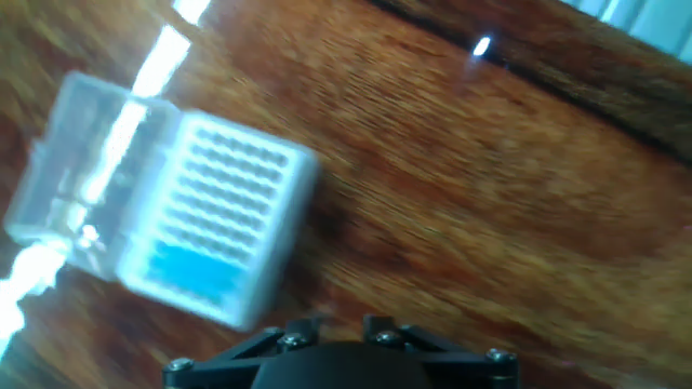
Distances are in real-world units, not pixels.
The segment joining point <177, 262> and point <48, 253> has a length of 0.124 meters.
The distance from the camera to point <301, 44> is 0.356 meters.
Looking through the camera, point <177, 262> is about 0.307 meters away.
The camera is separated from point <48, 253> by 0.359 meters.
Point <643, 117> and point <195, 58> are 0.321 meters apart.
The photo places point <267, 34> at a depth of 0.358 meters.
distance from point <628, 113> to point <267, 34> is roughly 0.261 meters
